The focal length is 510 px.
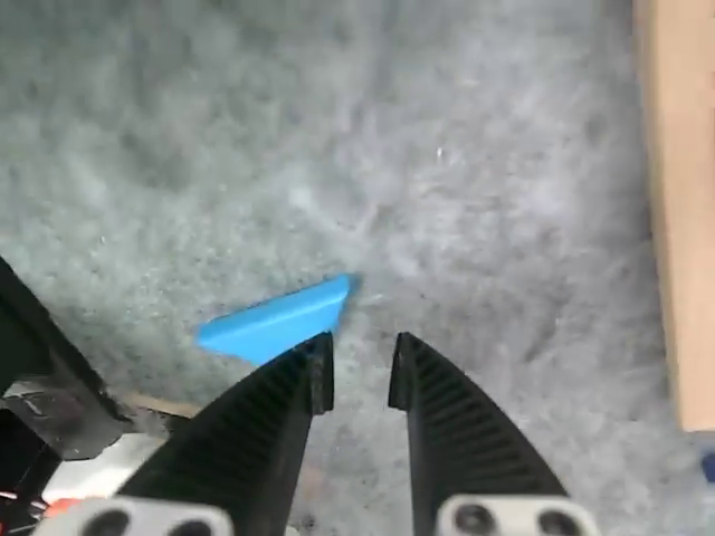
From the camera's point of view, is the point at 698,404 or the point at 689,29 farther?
the point at 698,404

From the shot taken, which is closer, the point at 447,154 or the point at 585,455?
the point at 447,154

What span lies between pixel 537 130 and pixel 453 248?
0.034 metres

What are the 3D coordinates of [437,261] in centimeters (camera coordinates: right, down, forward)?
(2.2, 0.0, 12.8)

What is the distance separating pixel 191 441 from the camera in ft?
0.292

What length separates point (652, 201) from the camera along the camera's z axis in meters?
0.110

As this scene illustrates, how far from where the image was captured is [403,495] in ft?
0.631

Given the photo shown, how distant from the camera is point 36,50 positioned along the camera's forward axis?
0.345 ft

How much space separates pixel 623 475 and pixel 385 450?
0.082 metres

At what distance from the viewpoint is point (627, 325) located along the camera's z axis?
0.135 m

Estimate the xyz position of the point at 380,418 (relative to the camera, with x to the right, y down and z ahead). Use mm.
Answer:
(9, 51, 167)

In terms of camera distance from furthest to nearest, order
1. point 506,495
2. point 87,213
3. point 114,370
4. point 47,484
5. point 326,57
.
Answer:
point 47,484
point 114,370
point 87,213
point 326,57
point 506,495

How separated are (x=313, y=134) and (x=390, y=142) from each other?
17 millimetres

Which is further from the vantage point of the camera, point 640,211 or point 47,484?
point 47,484

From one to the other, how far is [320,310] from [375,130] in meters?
0.050

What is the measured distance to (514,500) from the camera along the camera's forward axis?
0.077 metres

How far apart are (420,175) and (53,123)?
84 mm

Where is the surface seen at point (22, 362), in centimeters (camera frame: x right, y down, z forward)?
(-10.0, 3.0, 15.4)

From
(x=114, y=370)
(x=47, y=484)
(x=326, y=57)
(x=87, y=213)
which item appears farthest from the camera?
(x=47, y=484)

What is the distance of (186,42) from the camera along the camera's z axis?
0.102 m

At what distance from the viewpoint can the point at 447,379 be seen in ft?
0.357

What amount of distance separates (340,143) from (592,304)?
7.8 centimetres

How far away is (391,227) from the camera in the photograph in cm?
12.3
